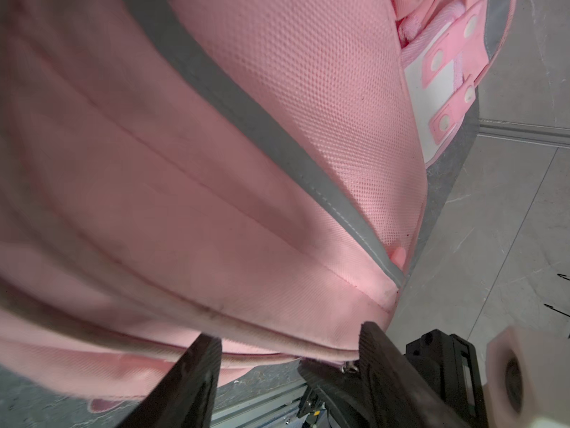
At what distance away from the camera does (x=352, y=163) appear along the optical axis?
0.11m

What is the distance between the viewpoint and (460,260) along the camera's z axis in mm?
708

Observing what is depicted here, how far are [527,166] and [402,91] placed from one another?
83.7cm

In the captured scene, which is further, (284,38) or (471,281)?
(471,281)

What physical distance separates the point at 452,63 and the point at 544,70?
0.56m

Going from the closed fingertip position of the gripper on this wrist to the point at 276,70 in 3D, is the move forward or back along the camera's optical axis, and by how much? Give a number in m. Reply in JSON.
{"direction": "back", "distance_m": 0.021}

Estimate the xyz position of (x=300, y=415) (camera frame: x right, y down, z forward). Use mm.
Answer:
(32, 364, 478)

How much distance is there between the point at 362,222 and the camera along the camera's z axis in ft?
0.39

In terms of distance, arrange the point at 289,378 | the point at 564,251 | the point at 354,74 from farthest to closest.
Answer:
the point at 564,251 > the point at 289,378 > the point at 354,74

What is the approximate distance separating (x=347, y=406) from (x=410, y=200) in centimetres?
12.7

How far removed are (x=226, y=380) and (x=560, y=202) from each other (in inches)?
34.59

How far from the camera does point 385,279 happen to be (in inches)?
5.69

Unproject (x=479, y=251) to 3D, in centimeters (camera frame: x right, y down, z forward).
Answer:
(57.0, 10.1, 68.6)

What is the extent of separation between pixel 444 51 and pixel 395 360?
0.613ft

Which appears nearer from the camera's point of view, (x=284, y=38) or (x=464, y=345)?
(x=284, y=38)

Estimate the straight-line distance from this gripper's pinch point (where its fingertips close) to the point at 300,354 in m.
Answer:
0.02

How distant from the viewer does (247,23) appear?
6.5 centimetres

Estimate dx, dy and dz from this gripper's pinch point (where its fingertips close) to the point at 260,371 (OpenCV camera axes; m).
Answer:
(-0.036, 0.159, 0.250)

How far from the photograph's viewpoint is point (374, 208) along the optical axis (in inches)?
5.03

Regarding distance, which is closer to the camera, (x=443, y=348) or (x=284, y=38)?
(x=284, y=38)

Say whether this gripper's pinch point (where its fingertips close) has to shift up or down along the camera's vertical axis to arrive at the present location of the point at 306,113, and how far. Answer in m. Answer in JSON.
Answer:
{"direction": "up", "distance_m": 0.082}

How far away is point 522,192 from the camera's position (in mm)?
653

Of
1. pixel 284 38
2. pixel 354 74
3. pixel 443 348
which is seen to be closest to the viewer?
pixel 284 38

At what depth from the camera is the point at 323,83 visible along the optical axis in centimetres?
8.6

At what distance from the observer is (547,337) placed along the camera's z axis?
0.09 metres

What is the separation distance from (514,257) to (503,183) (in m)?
0.20

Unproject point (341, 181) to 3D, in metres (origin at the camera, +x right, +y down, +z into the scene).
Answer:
(0.026, -0.014, 0.107)
